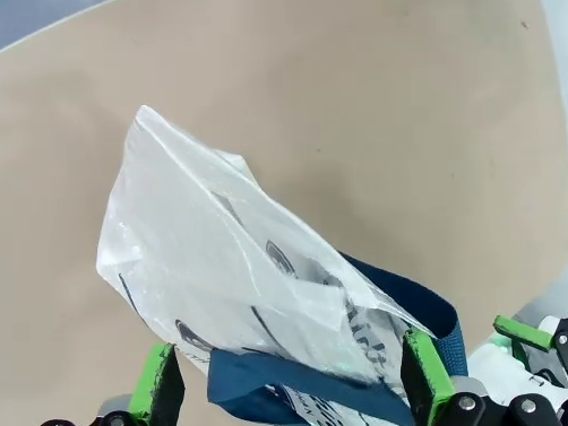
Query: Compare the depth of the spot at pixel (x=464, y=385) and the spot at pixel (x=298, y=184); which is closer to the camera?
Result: the spot at pixel (x=464, y=385)
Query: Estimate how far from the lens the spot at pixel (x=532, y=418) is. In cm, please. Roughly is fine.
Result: roughly 8 cm
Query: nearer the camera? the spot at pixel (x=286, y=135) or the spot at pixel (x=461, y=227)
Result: the spot at pixel (x=286, y=135)
